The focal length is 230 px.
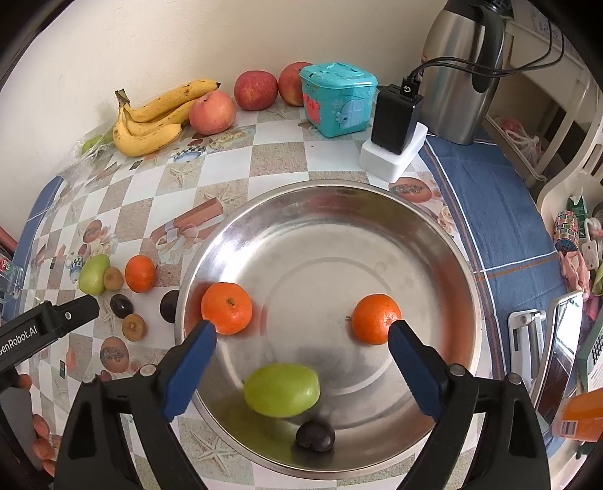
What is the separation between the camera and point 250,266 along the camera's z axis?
0.200 metres

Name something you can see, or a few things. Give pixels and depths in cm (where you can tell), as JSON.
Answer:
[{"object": "turquoise plastic box", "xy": [338, 98], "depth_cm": 21.5}, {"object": "blurred green fruit", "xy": [281, 389], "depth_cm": 12.7}, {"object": "white block", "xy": [391, 164], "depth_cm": 21.6}, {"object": "steel thermos jug", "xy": [457, 71]}, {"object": "round shiny metal bowl", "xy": [445, 241], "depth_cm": 16.4}, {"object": "dark plum-like fruit", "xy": [314, 435], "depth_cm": 12.3}]

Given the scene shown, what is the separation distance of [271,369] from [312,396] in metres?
0.033

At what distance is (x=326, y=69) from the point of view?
207 mm

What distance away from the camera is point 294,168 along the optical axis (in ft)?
0.816

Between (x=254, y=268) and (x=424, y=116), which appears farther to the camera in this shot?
(x=424, y=116)

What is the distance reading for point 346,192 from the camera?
0.195m

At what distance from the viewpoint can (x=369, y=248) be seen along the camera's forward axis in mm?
200

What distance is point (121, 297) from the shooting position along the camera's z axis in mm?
180

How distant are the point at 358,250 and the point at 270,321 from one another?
9.7 centimetres

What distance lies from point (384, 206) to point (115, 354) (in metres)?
0.308

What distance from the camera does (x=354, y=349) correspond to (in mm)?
168

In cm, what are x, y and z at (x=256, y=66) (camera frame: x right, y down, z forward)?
(-8.0, -35.4, 31.1)

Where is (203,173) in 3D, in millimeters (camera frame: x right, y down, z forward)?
(-121, -108, 258)

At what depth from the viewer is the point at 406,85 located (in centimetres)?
14.8

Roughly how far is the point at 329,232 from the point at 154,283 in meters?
0.183

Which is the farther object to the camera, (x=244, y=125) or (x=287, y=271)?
(x=244, y=125)

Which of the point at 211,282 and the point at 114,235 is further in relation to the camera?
the point at 114,235
